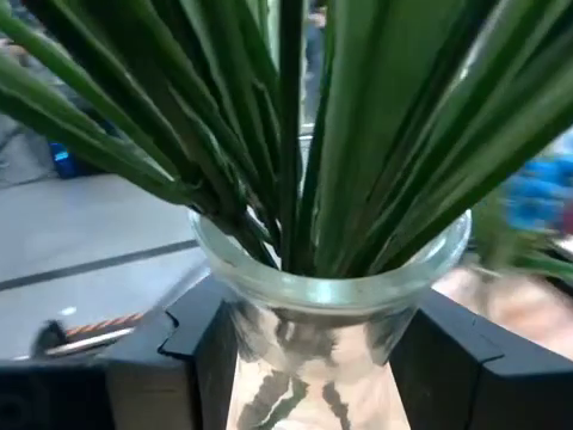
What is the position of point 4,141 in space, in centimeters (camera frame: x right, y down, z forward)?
(-218.1, -56.7, 291.6)

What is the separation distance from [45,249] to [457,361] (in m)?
2.364

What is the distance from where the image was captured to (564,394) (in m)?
0.046

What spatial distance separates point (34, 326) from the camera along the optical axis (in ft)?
5.242

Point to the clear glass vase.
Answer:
(312, 312)

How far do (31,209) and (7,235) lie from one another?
0.264 m

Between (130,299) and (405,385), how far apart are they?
183.1 cm

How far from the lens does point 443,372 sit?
0.071 meters

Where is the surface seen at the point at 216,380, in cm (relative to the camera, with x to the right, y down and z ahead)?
(-1.4, 3.2, 7.5)

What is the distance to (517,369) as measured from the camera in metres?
0.056

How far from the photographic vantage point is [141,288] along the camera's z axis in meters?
1.786

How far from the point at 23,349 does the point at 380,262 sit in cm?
186.8

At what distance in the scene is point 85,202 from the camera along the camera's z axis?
2403mm

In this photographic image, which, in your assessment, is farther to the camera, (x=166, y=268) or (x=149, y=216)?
(x=149, y=216)

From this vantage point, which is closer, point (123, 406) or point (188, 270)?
point (123, 406)

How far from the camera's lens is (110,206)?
7.750 ft

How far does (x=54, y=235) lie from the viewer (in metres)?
2.123

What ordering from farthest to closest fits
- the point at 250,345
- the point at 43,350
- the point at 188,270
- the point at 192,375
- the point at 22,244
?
the point at 22,244, the point at 188,270, the point at 43,350, the point at 250,345, the point at 192,375
